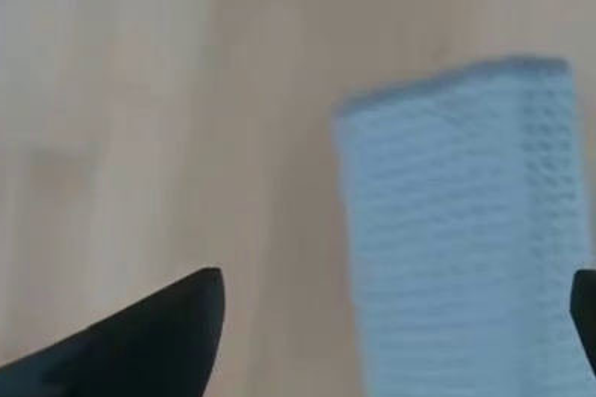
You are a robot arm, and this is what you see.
Work out how far left or right the grey towel @ (479, 263) is from the claw. Round it. Tell me briefly.
Answer:
Probably 4 centimetres right.
How far in front of the tool tip does the grey towel @ (479, 263) sit along the tool axis, ignoring sideways offset? Round it. Tell me briefly.
Answer:
8 centimetres or so.
